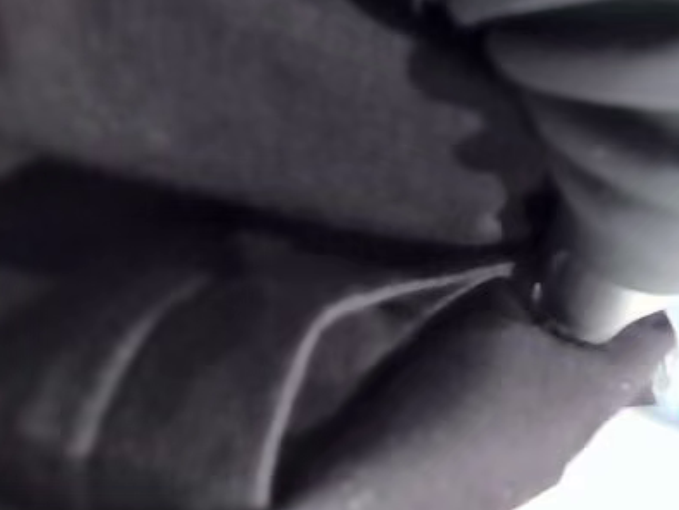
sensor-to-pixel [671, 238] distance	7.8 cm
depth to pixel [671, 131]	7.1 cm
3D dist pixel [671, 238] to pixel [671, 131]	1.7 cm
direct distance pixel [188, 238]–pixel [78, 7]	3.9 cm
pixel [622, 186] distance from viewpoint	7.7 cm
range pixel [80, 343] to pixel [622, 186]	8.4 cm
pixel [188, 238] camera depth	10.1 cm
